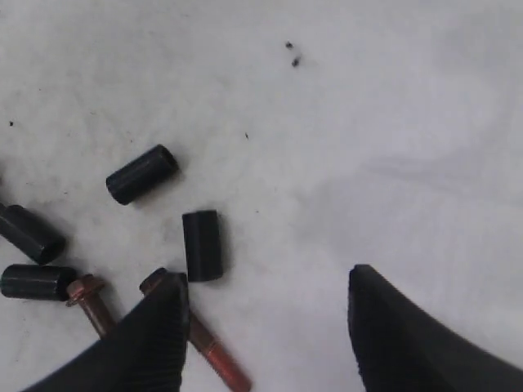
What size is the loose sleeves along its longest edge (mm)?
Around 33 millimetres long.

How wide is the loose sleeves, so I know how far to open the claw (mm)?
roughly 18 millimetres

